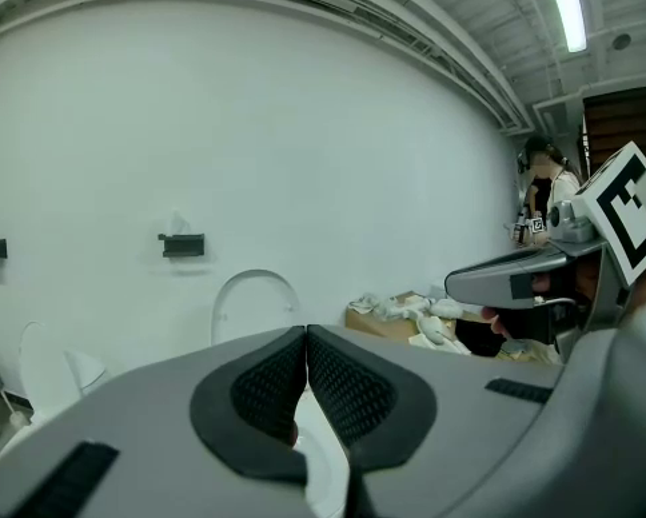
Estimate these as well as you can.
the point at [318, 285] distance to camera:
104 centimetres
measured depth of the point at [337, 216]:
102 centimetres
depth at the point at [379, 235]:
118 centimetres
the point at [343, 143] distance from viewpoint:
97 centimetres
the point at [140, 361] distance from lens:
69 centimetres
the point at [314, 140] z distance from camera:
89 centimetres
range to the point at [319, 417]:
67 centimetres
